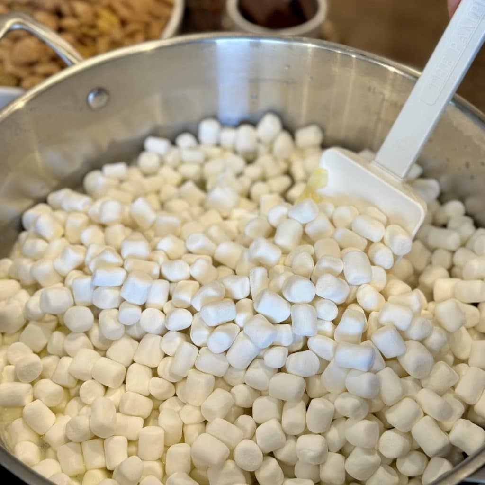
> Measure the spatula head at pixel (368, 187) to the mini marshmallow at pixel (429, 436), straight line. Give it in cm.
In the real scene, the spatula head at pixel (368, 187) and the mini marshmallow at pixel (429, 436) are separated by 11.5 centimeters, point to point.
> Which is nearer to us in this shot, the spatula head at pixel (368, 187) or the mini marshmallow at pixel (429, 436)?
Between the spatula head at pixel (368, 187) and the mini marshmallow at pixel (429, 436), the lens is nearest to the mini marshmallow.
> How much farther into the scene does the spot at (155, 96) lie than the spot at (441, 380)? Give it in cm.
The depth offset of the spot at (155, 96) relative to the spot at (441, 380) is 8.8 centimeters.
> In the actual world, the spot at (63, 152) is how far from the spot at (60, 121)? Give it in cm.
The vector from the spot at (63, 152) to the spot at (60, 121) has a length of 1.9 centimeters.
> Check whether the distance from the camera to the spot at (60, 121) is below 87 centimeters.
Yes
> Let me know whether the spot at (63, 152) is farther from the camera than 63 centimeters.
No
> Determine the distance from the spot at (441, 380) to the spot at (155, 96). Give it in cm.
The spot at (441, 380) and the spot at (155, 96) sit about 19.7 centimeters from each other.
